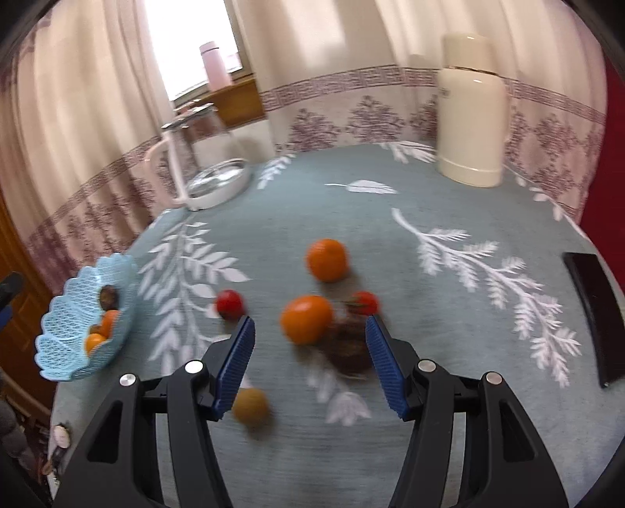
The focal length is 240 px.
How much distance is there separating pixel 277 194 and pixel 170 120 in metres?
0.46

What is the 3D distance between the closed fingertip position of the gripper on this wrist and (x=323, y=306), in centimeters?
4.9

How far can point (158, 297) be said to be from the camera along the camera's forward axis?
266 mm

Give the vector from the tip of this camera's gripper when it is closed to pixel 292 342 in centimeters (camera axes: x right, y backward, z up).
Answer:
(-1.6, -6.0, -3.3)

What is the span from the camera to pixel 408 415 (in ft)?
0.20

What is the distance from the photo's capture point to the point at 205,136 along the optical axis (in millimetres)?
383

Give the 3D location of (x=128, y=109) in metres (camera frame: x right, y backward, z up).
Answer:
(-0.512, -0.434, 0.417)

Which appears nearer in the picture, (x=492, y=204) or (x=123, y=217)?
(x=492, y=204)

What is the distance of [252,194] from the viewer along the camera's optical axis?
41.5cm

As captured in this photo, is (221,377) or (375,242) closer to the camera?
(221,377)

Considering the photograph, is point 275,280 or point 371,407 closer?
point 371,407

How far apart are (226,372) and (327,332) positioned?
9.9 cm

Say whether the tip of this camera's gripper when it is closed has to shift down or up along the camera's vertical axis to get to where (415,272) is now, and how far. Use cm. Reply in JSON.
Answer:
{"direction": "up", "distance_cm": 2.2}

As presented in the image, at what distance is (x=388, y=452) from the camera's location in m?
0.11

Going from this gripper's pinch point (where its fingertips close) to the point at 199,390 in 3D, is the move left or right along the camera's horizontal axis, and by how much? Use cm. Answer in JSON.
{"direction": "left", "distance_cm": 3.8}

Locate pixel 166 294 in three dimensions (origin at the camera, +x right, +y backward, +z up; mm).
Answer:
(-184, -267, -47)

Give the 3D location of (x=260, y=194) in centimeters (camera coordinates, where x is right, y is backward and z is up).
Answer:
(-8.7, -40.5, 11.0)

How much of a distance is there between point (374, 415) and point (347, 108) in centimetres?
58.0

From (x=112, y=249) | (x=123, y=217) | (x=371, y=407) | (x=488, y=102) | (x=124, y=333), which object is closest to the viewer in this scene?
(x=371, y=407)

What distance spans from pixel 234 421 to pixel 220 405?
11.4cm

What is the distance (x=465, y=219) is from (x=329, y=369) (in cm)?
23.3

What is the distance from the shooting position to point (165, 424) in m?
0.14

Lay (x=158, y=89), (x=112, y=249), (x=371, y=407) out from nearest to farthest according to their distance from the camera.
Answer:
(x=371, y=407), (x=158, y=89), (x=112, y=249)

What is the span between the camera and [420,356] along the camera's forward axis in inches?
6.01

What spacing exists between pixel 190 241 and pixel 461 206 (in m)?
0.40

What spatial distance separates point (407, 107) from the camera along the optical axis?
440 mm

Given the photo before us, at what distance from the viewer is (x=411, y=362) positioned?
0.08 m
